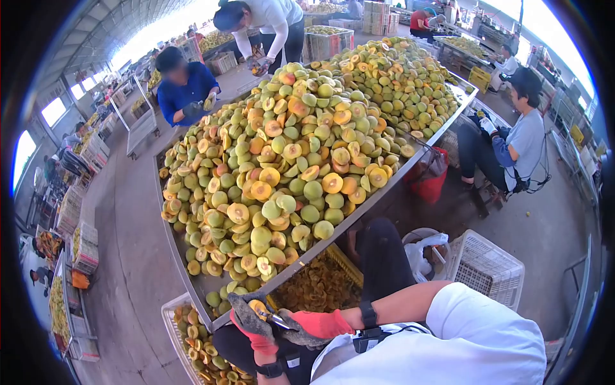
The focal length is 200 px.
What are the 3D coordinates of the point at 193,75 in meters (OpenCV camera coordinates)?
(-0.814, -0.850, 0.946)

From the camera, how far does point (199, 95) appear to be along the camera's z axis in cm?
100.2

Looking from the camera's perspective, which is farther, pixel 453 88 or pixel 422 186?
pixel 453 88

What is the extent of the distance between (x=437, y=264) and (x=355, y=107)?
0.732 meters

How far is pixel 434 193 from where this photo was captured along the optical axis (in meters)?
0.968

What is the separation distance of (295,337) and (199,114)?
4.174 feet

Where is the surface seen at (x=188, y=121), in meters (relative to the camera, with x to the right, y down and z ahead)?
(-0.868, -0.545, 1.075)

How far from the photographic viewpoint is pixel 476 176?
1033 mm

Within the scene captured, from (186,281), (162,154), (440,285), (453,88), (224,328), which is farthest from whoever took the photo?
(453,88)

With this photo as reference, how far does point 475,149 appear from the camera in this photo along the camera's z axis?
0.964m

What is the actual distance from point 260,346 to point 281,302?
53.4 cm

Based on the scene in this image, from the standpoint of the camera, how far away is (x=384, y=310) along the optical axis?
302 mm

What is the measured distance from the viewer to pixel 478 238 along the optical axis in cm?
66.9

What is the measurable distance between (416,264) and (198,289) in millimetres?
779

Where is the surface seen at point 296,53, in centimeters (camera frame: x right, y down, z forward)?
(-12.8, -106.6, 113.8)

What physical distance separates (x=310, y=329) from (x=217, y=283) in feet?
1.355

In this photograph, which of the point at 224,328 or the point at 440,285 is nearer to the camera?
the point at 440,285

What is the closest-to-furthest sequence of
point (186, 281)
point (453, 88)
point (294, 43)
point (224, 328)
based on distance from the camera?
point (224, 328) < point (186, 281) < point (294, 43) < point (453, 88)

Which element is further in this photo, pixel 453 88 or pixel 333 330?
pixel 453 88

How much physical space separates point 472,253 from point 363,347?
901 mm

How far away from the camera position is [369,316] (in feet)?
0.970

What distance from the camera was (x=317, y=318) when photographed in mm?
321

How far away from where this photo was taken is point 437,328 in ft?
0.688
